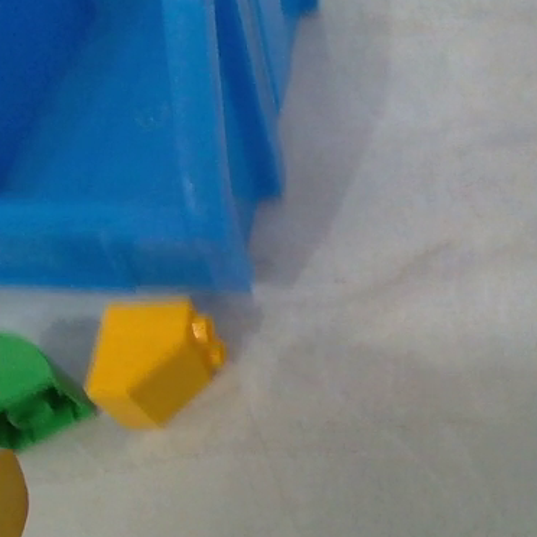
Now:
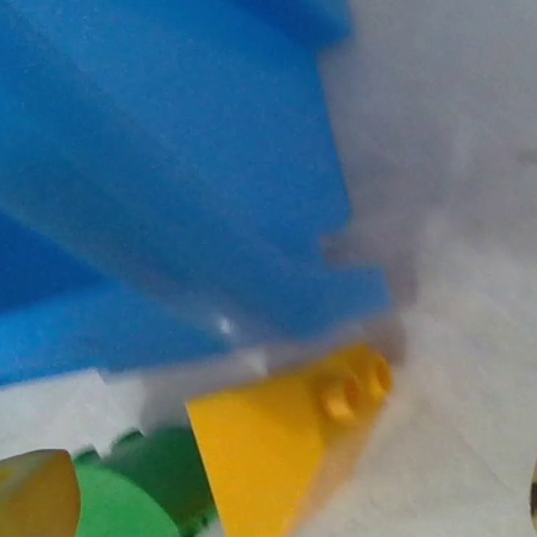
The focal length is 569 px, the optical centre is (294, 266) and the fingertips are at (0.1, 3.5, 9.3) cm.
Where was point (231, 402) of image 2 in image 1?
[145, 313]
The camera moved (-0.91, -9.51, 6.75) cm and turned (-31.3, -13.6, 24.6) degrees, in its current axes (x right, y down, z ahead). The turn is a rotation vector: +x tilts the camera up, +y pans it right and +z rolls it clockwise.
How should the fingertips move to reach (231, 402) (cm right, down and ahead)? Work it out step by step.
Match in image 1: (145, 313)
Lens distortion: small
Corrected for the turn = (145, 313) rotated by (31.3, 13.6, -24.6) degrees = (240, 29)
Shift in y = 29 - 402 = -373 px
Pixels from centre = 29 - 266 = -237 px
Depth = (focal length * move down - pixels from centre * move ahead) / shift = (569 * (-9.51) - (-237) * 6.75) / (-373) = (-5411.19 - (-1599.75)) / (-373) = -3811.44 / (-373) = 10.2 cm
Right of the camera = (x - centre x) * depth / focal length = (231 - 294) * 10.2 / 569 = -1.1 cm
Down from the camera = (y - centre y) * depth / focal length = (402 - 266) * 10.2 / 569 = 2.4 cm
Offset = (right, down, depth) - fingertips = (-1.1, 2.4, 10.2) - (0.1, 3.5, 9.3) = (-1.2, -1.1, 0.9) cm
Between the fingers? maybe
